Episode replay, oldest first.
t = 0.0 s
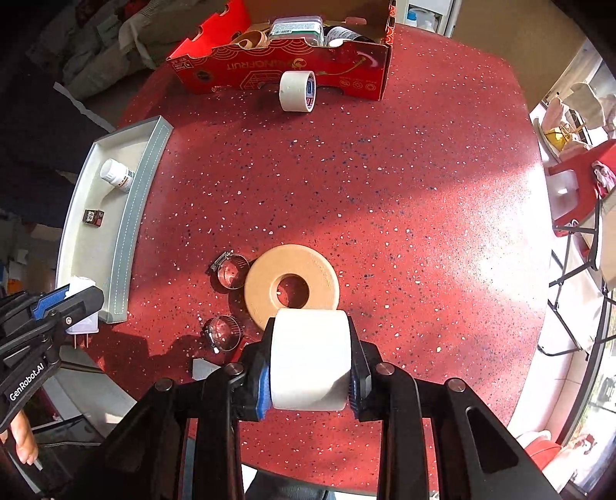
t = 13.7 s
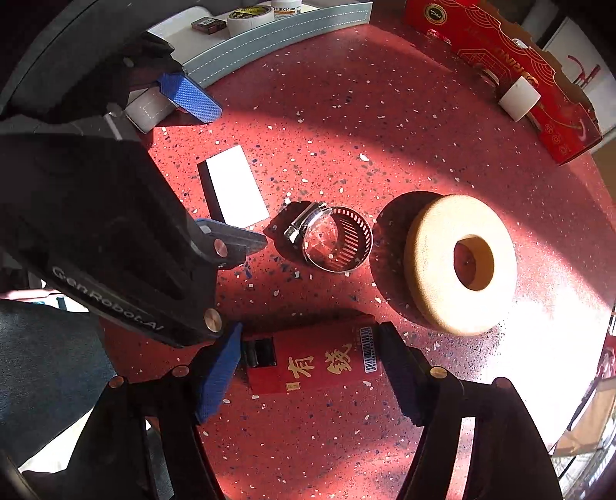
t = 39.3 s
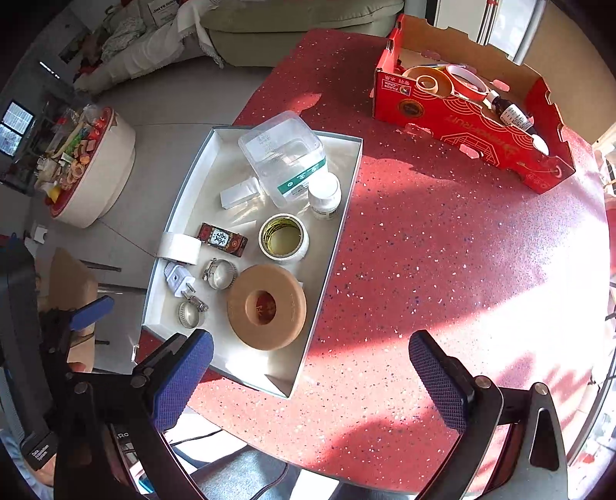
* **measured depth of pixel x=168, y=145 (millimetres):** 1058
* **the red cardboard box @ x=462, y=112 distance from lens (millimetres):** 188
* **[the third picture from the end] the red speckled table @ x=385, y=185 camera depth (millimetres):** 222
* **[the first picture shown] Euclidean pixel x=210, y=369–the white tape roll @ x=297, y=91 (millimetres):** 303
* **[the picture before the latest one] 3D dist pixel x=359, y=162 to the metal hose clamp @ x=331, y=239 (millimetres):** 54
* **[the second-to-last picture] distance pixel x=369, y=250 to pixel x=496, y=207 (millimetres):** 117
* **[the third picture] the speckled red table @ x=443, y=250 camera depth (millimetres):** 238
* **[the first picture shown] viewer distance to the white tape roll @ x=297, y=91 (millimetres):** 202
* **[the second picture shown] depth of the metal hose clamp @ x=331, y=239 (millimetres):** 128
